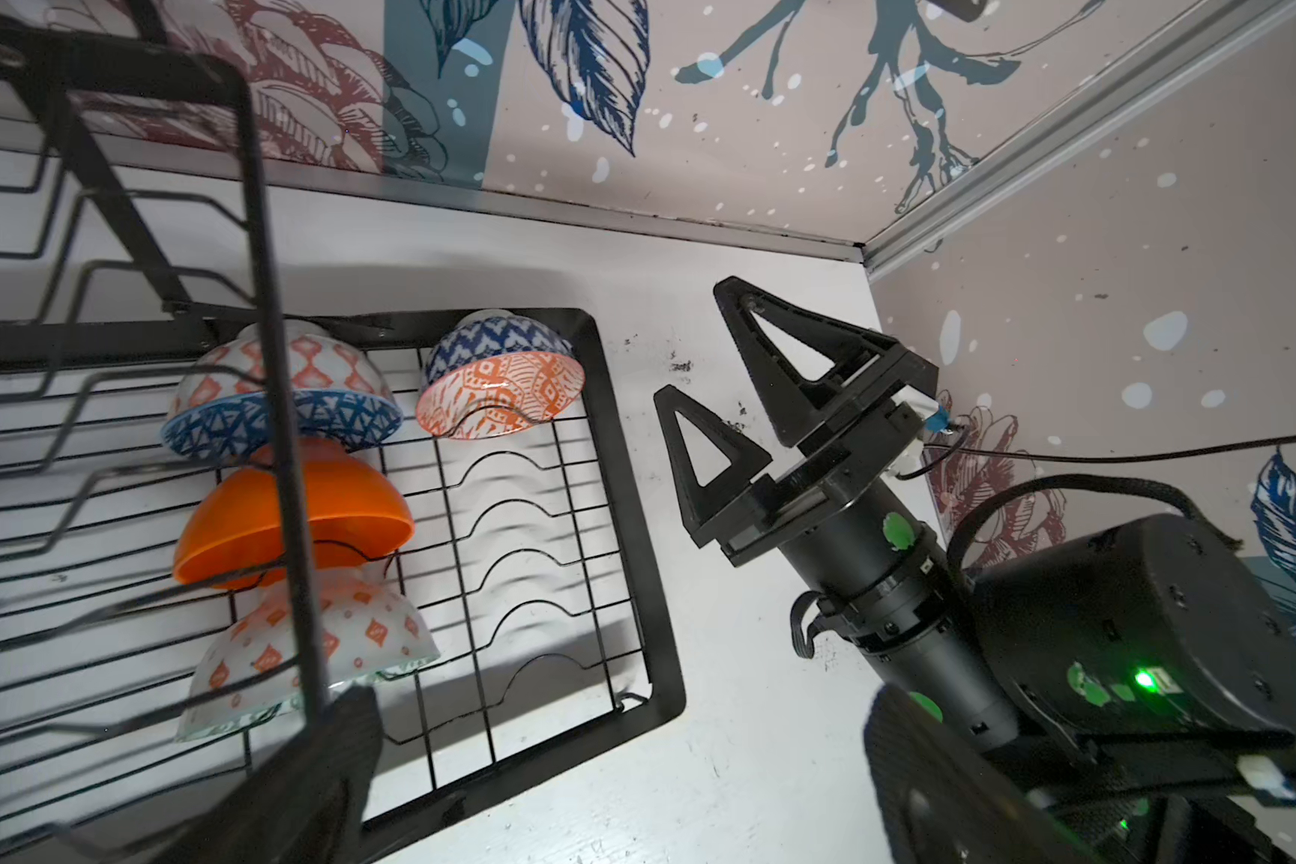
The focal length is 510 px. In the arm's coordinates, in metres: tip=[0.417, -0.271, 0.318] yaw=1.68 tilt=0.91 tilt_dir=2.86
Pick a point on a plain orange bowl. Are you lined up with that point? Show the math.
Plain orange bowl: pixel (240, 525)
Spot straight below the gripper: (440, 650)
Offset right in the picture ≈ -0.099 m
Offset up in the picture ≈ 0.054 m
Picture right, in the arm's axes = (cos(yaw), sin(yaw)) = (cos(1.68), sin(1.68)) = (-0.109, 0.994)
Picture up, in the arm's axes = (-sin(yaw), cos(yaw)) = (-0.994, -0.109)
Move = offset right · picture right + offset up · picture up = -0.099 · (-0.109, 0.994) + 0.054 · (-0.994, -0.109) = (-0.043, -0.104) m
Goal = tip + move = (0.417, -0.271) + (-0.043, -0.104) = (0.374, -0.375) m
Distance to move = √((-0.043)² + (-0.104)²) = 0.113 m
Lined up (within 0.02 m)? 0.113 ≥ 0.02, so no
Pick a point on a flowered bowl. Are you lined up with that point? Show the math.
Flowered bowl: pixel (519, 347)
Spot straight below the gripper: (440, 650)
Offset right in the picture ≈ 0.023 m
Offset up in the picture ≈ 0.161 m
Picture right, in the arm's axes = (cos(yaw), sin(yaw)) = (cos(1.68), sin(1.68)) = (-0.109, 0.994)
Picture up, in the arm's axes = (-sin(yaw), cos(yaw)) = (-0.994, -0.109)
Move = offset right · picture right + offset up · picture up = 0.023 · (-0.109, 0.994) + 0.161 · (-0.994, -0.109) = (-0.163, 0.005) m
Goal = tip + move = (0.417, -0.271) + (-0.163, 0.005) = (0.254, -0.266) m
Distance to move = √((-0.163)² + 0.005²) = 0.163 m
Lined up (within 0.02 m)? 0.163 ≥ 0.02, so no
